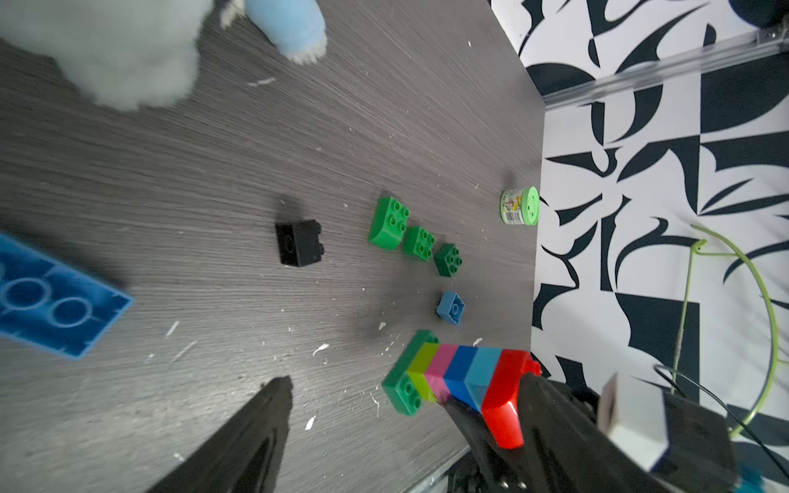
Question: Scanning the photo from top to bottom, which of the small blue brick @ (450, 307) or the long green base brick @ (401, 391) would you reach first?
A. the long green base brick B. the small blue brick
Answer: B

Question: Would the long green base brick @ (401, 391) have a bigger row number than the small blue brick @ (450, 307) in an image array where row 0 is the top?
A. yes B. no
Answer: A

Question: If a fog effect that thickens with distance were added to this image, which of the long green base brick @ (401, 391) or the small blue brick @ (450, 307) would look more washed out?
A. the small blue brick B. the long green base brick
Answer: A

